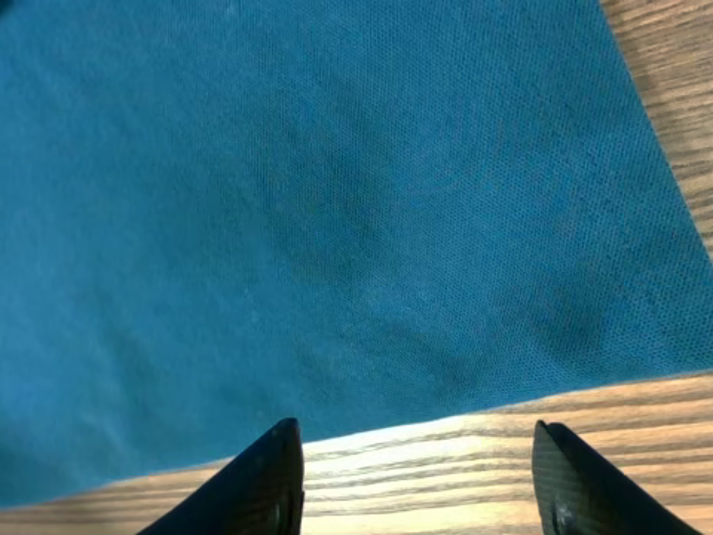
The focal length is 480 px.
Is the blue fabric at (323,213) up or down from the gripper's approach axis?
up
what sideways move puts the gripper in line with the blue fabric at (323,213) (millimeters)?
left by 36
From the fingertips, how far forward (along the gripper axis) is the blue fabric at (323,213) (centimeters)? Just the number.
8.2
